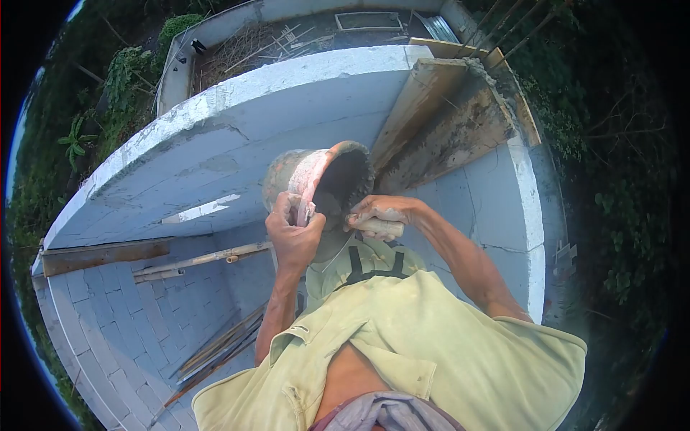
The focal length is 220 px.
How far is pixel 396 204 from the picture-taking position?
1.318 feet

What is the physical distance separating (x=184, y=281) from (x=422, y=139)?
9.314 ft

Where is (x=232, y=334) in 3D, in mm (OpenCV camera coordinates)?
(-1512, 1599, 2335)

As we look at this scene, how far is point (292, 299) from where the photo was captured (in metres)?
0.36

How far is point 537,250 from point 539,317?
0.626 ft

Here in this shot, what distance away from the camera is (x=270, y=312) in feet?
1.14

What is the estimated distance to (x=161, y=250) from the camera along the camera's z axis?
72.81 inches

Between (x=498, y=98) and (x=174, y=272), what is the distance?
2.29 m

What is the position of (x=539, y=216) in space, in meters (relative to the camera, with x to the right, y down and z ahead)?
(0.438, 0.004, 0.361)

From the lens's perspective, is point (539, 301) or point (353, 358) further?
point (539, 301)

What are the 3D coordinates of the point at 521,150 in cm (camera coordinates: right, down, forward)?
(39.3, -14.3, 36.4)

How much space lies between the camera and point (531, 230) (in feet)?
1.17

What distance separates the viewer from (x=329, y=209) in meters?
0.50

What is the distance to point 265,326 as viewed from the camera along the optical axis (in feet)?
1.15

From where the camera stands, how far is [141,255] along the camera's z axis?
1474mm

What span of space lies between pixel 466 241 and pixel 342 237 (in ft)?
0.90

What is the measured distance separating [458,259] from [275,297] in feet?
1.10

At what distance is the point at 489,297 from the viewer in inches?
12.30

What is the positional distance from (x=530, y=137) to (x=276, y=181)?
0.55m
